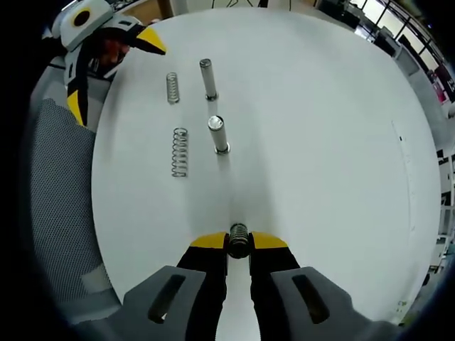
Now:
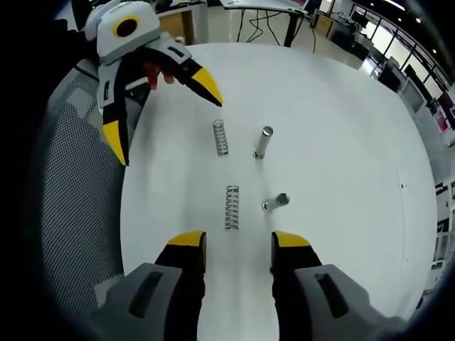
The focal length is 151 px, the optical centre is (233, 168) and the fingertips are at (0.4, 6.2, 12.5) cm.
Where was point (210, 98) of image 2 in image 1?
[155, 50]
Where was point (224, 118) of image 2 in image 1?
[178, 71]
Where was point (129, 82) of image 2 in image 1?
[91, 61]
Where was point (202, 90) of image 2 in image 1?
[147, 45]
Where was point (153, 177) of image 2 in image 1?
[116, 138]
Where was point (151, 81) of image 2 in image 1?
[112, 55]
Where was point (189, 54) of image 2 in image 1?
[136, 21]
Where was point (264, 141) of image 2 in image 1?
[207, 75]
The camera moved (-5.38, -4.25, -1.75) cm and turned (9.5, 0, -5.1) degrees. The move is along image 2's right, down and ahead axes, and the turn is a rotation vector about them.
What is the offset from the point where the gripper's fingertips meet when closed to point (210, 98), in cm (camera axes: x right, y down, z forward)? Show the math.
Match in image 1: (155, 50)
Lens distortion: too large to triangulate
Depth by eye ≈ 15.4 cm
Right of the camera ≈ -2.6 cm
Down from the camera ≈ -7.8 cm
From the fingertips = (right, down, depth) − fingertips = (-2.6, -7.8, 15.4) − (0.4, 6.2, 12.5) = (-3.0, -14.0, 2.9) cm
Is that point where the fingertips would close? no
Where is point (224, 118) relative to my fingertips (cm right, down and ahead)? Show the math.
Match in image 1: (178, 71)
Lens distortion: too large to triangulate
Depth by eye ≈ 22.7 cm
Right of the camera ≈ -1.4 cm
Down from the camera ≈ -7.7 cm
From the fingertips = (right, down, depth) − fingertips = (-1.4, -7.7, 22.7) − (0.4, 6.2, 12.5) = (-1.8, -13.9, 10.2) cm
Is that point where the fingertips would close? no
